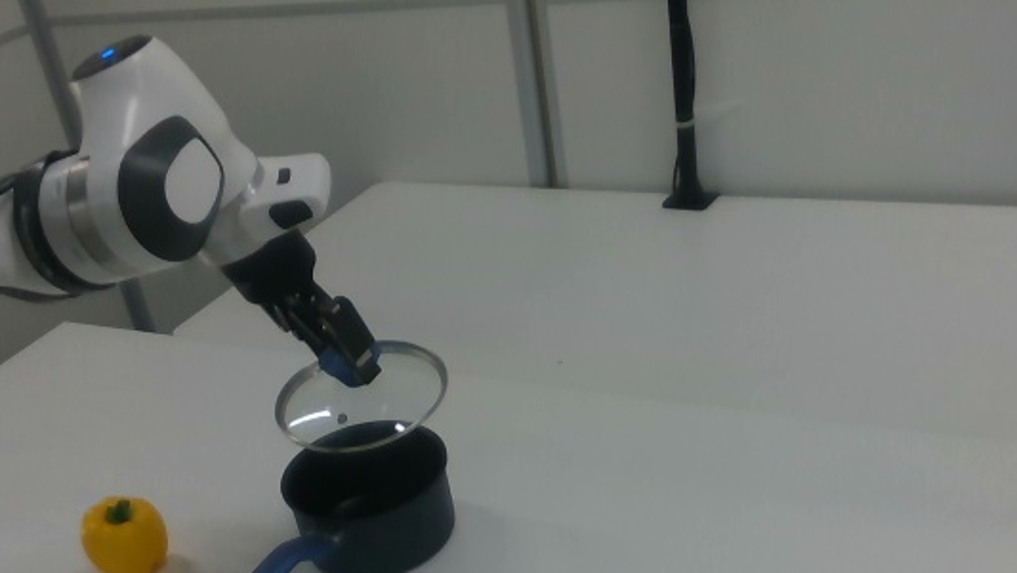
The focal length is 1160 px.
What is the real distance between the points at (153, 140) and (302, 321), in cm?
23.1
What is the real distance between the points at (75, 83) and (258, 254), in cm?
19.2
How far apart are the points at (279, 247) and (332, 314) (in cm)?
7.1
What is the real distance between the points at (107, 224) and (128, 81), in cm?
11.0
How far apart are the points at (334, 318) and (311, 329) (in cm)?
4.5
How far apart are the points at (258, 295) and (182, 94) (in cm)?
18.2
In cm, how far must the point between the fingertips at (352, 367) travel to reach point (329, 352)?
3.2
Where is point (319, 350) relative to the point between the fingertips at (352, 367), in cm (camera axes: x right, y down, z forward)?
-3.2, -1.7, 0.6
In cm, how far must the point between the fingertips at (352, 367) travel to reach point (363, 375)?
3.8
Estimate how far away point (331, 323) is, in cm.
98.8
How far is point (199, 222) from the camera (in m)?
0.85
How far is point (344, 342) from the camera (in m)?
1.01
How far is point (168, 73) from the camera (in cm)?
86.0
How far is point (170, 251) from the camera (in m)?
0.84
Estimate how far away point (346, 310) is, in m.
0.99
